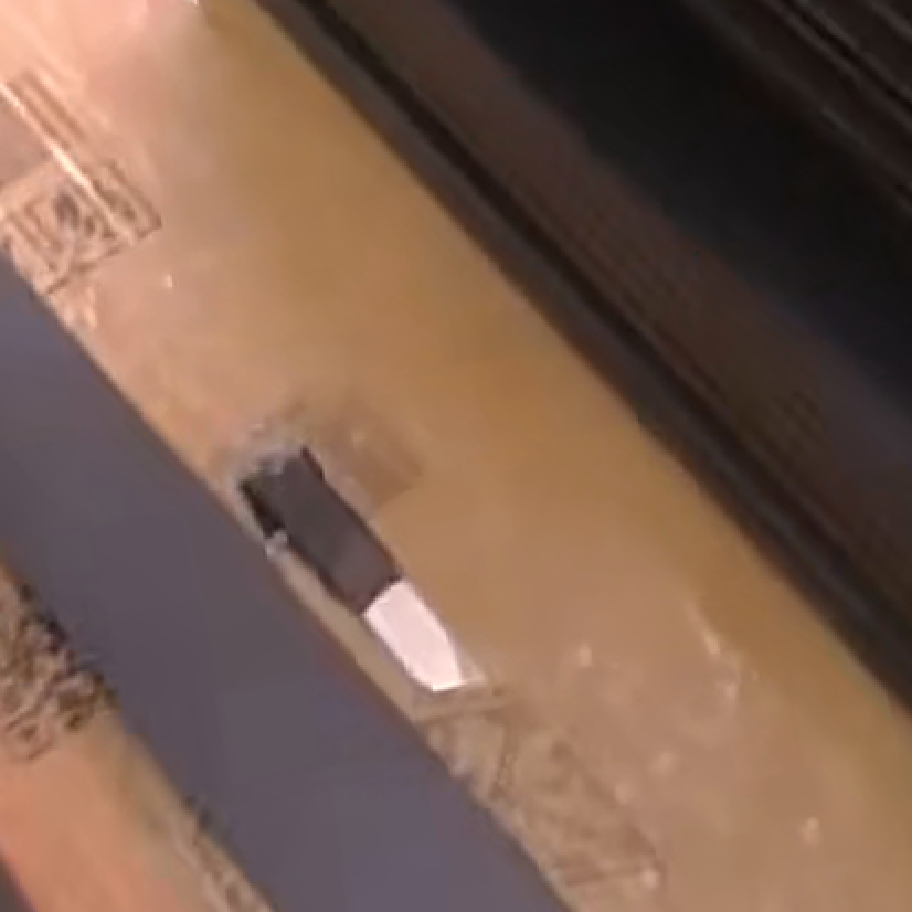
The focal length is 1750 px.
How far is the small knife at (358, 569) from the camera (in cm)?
56.7
